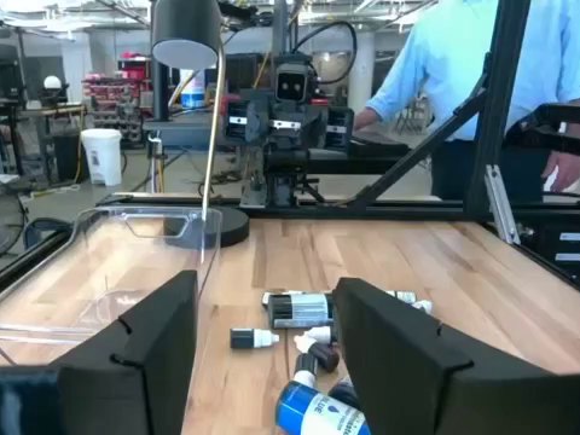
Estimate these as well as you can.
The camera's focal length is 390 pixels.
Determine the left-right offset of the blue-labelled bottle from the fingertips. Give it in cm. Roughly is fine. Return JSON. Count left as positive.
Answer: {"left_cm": -4}
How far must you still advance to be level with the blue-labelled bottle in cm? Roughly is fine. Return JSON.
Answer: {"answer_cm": 10}
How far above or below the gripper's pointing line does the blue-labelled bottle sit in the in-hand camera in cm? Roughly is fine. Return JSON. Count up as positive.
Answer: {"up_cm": -15}
